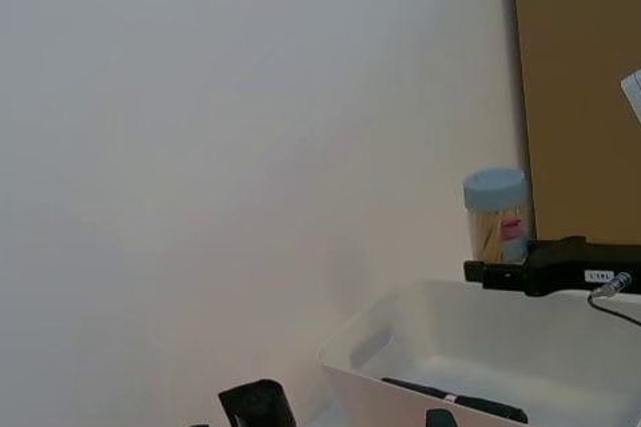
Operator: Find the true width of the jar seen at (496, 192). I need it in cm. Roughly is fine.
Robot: 5
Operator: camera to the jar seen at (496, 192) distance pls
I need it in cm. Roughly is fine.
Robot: 43
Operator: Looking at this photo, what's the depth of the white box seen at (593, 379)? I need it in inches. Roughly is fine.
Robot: 22
